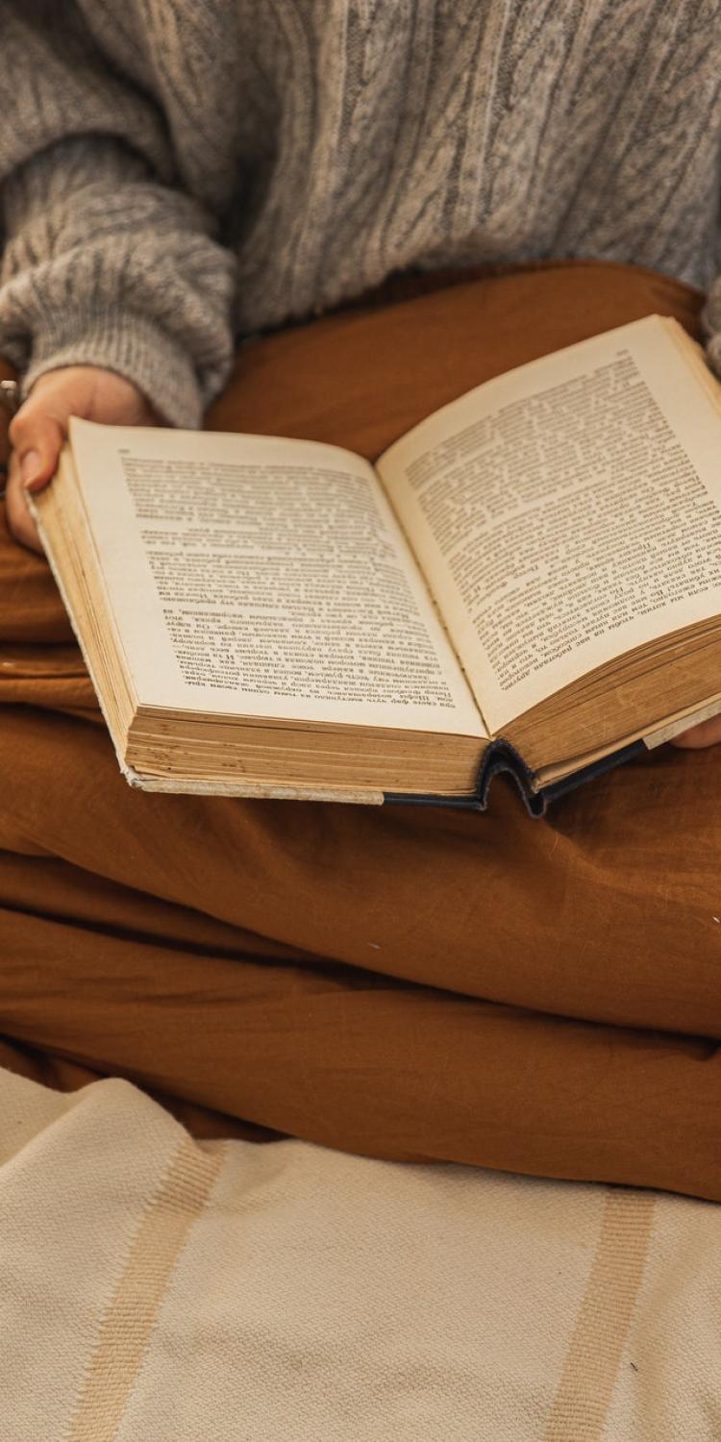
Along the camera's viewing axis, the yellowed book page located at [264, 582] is 79.5 cm out.
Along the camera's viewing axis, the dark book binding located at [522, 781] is 76.5 cm out.
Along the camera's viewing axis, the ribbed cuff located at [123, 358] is 93.4 cm out.
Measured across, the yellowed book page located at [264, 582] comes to 12.1 cm.
